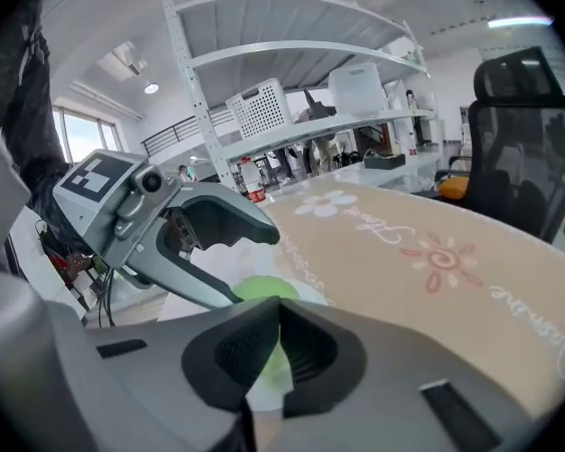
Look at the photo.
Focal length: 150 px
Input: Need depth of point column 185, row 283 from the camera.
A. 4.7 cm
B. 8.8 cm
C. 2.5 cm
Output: B.
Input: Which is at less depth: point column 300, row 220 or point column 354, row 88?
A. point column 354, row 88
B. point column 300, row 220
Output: B.
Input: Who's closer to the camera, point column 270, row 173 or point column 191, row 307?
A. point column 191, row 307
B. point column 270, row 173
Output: A.
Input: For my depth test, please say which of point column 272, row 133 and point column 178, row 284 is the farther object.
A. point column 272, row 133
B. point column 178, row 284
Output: A.
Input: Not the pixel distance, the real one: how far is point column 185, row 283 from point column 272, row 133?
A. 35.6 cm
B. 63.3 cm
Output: B.
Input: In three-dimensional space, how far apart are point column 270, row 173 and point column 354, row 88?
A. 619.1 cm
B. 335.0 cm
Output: B.
